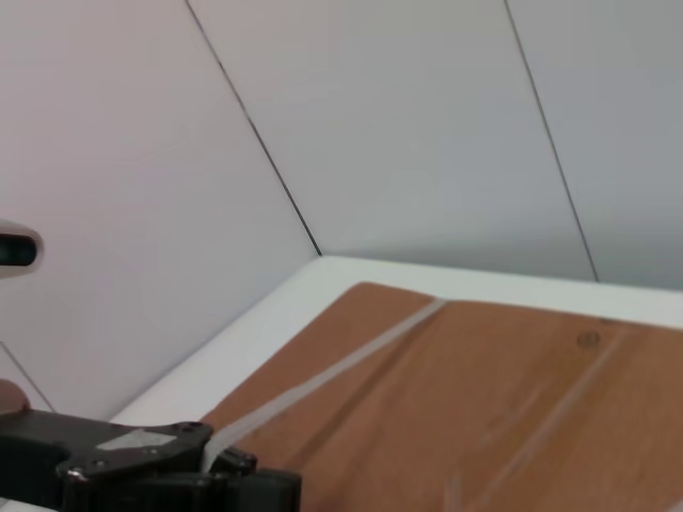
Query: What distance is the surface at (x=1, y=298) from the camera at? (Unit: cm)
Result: 76.0 centimeters.
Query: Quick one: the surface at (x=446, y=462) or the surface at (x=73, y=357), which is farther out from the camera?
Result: The surface at (x=73, y=357).
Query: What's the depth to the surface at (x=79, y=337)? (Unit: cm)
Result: 81.4 centimeters.
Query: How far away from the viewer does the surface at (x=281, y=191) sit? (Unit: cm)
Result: 96.3 centimeters.
